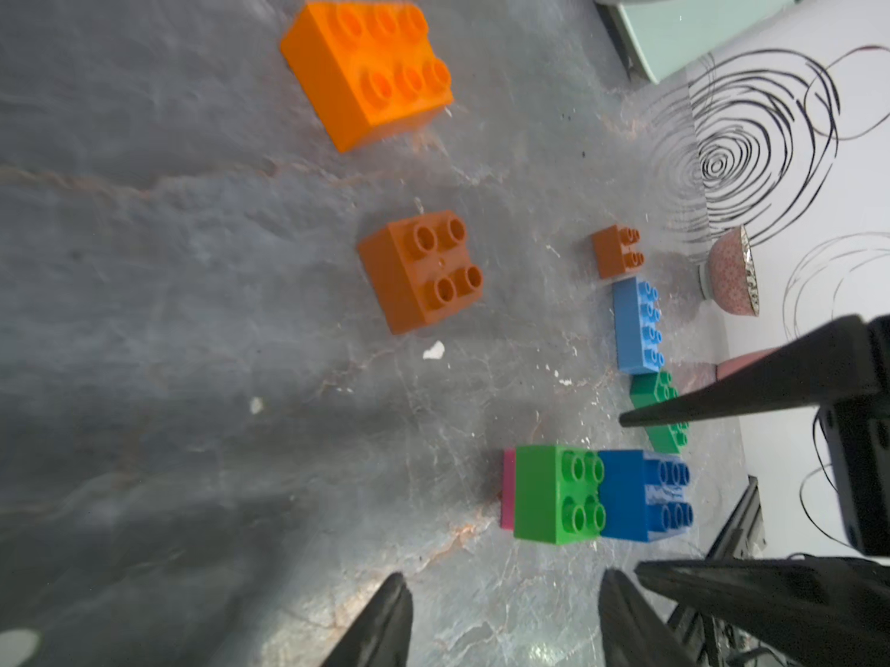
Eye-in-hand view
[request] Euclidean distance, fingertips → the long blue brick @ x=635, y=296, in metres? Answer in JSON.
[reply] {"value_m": 0.235}
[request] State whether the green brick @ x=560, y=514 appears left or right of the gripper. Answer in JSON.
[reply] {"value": "right"}
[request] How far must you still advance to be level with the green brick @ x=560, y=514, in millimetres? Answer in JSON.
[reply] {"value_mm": 37}
